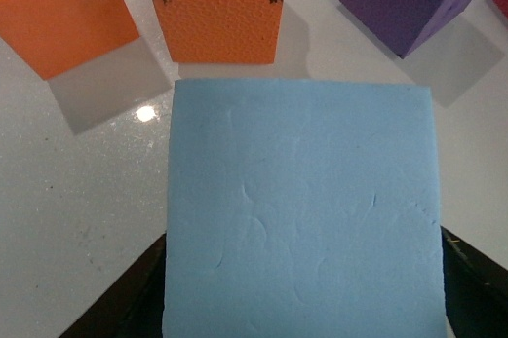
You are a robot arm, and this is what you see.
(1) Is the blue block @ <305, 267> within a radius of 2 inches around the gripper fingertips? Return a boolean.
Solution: True
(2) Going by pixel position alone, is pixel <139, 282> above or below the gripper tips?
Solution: Below
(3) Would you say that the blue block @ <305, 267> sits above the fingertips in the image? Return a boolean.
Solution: False
